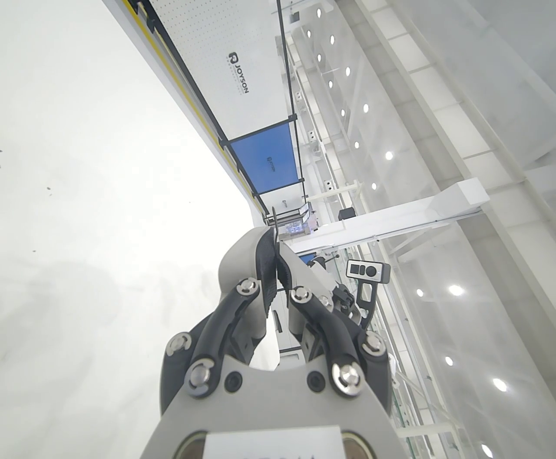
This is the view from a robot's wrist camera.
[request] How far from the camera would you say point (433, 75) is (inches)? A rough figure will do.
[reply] 139
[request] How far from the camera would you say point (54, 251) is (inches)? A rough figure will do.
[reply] 5
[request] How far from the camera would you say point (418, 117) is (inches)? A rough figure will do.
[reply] 155
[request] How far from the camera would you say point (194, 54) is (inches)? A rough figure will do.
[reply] 61
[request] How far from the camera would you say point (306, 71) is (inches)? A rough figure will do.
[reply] 249
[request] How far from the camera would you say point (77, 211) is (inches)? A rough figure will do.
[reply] 6
